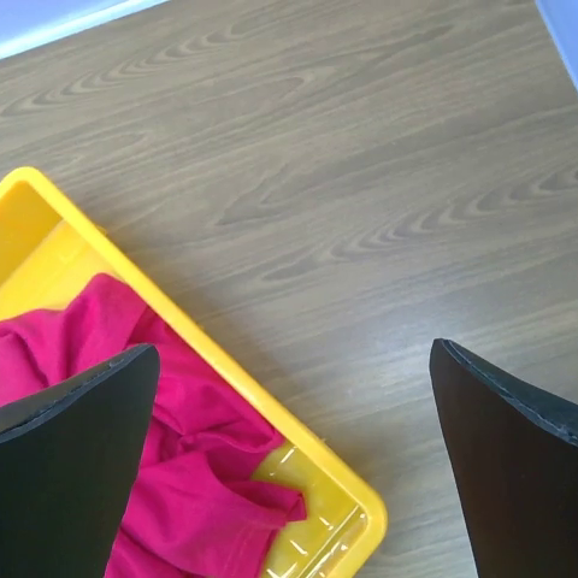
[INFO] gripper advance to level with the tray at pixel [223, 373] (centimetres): 7.3
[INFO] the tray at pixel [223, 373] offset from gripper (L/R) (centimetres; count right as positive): -4.9
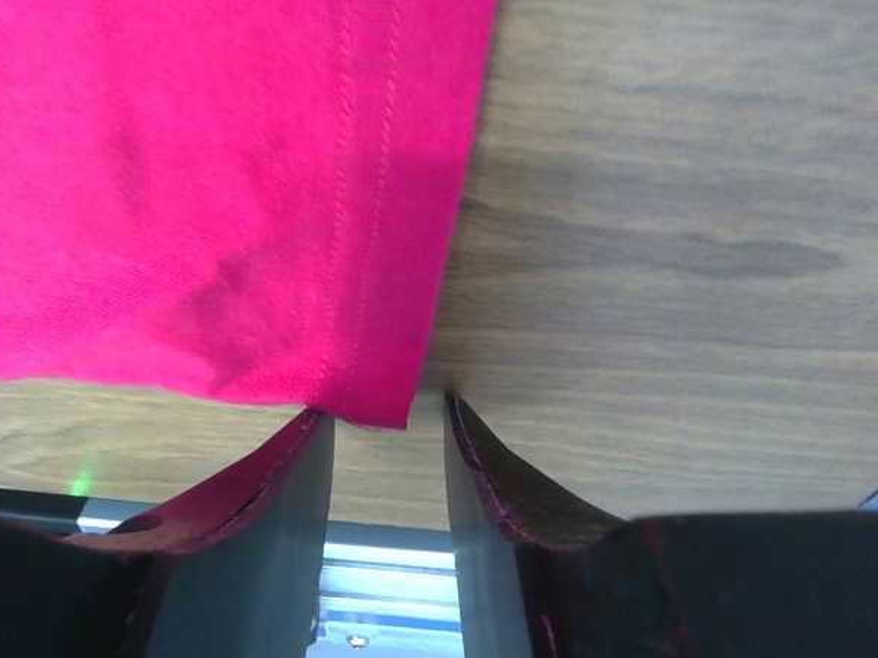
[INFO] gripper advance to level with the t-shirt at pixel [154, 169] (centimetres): 1.0
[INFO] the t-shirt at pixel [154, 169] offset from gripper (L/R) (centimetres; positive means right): -4.1
